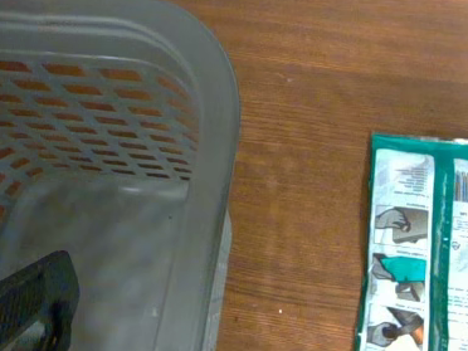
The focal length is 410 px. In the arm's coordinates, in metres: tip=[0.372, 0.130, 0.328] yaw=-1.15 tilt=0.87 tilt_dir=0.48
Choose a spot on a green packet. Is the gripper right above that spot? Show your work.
Green packet: at (439, 179)
Going straight down, the gripper lands at: (301, 297)
Gap right in the image ≈ 0.145 m
Gap up in the image ≈ 0.114 m
Image right, in the arm's axes = (cos(yaw), sin(yaw)) = (cos(-1.15), sin(-1.15)) = (0.408, -0.913)
Image up, in the arm's axes = (-sin(yaw), cos(yaw)) = (0.913, 0.408)
Move = gap right × image right + gap up × image up = 0.145 × (0.408, -0.913) + 0.114 × (0.913, 0.408) = (0.163, -0.086) m
New position = tip + move = (0.372, 0.130) + (0.163, -0.086) = (0.535, 0.044) m
Distance to move = √(0.163² + (-0.086)²) = 0.184 m
Lined up (within 0.02 m)? 0.184 ≥ 0.02, so no
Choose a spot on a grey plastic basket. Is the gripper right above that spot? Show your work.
Grey plastic basket: at (59, 106)
Going straight down, the gripper lands at: (301, 297)
Gap right in the image ≈ -0.168 m
Gap up in the image ≈ 0.123 m
Image right, in the arm's axes = (cos(yaw), sin(yaw)) = (cos(-1.15), sin(-1.15)) = (0.408, -0.913)
Image up, in the arm's axes = (-sin(yaw), cos(yaw)) = (0.913, 0.408)
Move = gap right × image right + gap up × image up = -0.168 × (0.408, -0.913) + 0.123 × (0.913, 0.408) = (0.044, 0.204) m
New position = tip + move = (0.372, 0.130) + (0.044, 0.204) = (0.416, 0.334) m
Distance to move = √(0.044² + 0.204²) = 0.209 m
Lined up (within 0.02 m)? 0.209 ≥ 0.02, so no
